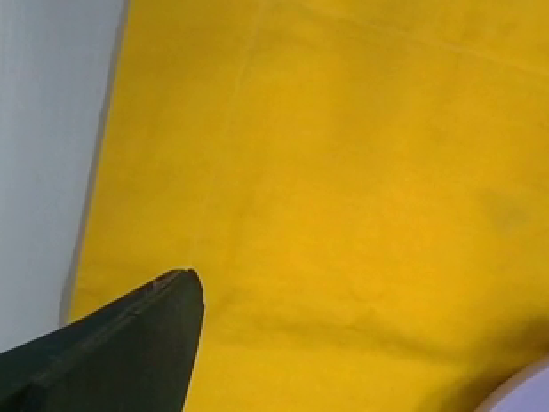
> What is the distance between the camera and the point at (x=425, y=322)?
Approximately 12.8in
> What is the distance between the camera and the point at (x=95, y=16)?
Approximately 10.5in
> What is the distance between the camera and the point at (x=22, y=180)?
Approximately 11.2in
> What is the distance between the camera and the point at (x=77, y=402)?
Approximately 4.0in
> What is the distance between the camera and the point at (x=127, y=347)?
Approximately 4.6in
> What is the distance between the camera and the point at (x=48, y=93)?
Approximately 10.8in
